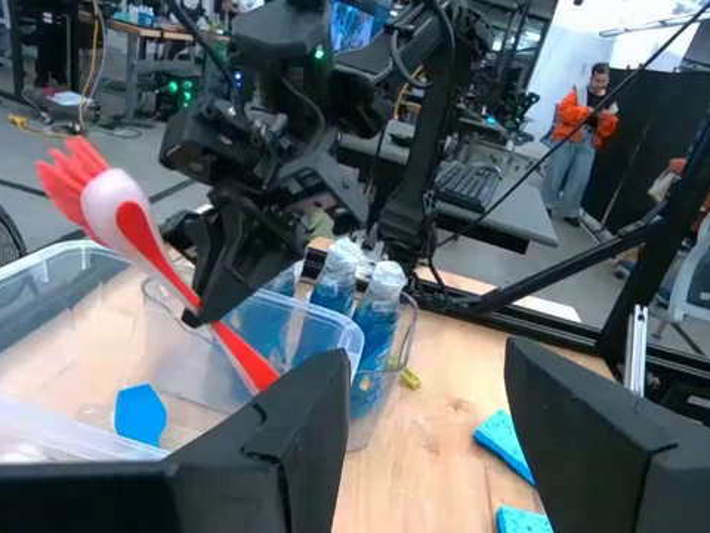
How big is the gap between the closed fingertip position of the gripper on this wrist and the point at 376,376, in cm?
38.6

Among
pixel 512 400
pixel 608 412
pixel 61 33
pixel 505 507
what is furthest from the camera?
pixel 61 33

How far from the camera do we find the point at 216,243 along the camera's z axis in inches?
13.27

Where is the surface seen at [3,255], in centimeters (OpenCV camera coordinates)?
(-112.5, -3.5, 157.9)

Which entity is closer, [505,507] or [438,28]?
[505,507]

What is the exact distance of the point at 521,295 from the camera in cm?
73.9

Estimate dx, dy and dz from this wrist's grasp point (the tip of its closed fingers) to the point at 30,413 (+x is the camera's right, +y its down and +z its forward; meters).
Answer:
(-0.176, 0.053, 0.134)

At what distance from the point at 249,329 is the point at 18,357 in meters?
0.167

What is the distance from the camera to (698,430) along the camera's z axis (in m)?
0.060

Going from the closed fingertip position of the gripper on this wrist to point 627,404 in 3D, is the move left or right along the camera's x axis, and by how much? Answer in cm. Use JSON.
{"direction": "right", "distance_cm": 2.5}

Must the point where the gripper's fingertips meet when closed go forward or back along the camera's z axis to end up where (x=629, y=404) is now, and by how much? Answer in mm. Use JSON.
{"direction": "back", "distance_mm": 40}

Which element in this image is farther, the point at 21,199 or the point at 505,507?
the point at 21,199

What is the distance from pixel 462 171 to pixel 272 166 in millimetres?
1123

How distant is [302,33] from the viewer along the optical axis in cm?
32.6

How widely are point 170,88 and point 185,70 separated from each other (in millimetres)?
275

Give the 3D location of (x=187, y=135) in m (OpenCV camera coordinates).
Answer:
(-0.110, -0.086, 0.321)

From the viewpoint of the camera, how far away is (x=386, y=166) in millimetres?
1096

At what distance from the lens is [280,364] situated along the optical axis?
42.6cm

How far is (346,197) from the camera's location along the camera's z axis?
306 millimetres

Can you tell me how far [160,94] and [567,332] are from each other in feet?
17.739

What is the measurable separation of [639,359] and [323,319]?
54.0cm

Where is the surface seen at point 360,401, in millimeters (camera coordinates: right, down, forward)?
(6, 139, 489)

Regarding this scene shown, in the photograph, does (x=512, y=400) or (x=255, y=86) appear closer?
(x=512, y=400)

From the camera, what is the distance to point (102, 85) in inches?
193.21

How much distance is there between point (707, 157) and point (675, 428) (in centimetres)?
72.2

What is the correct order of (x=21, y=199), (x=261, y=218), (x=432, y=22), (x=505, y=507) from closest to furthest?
(x=261, y=218)
(x=505, y=507)
(x=432, y=22)
(x=21, y=199)

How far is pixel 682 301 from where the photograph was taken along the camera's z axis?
220.0 cm
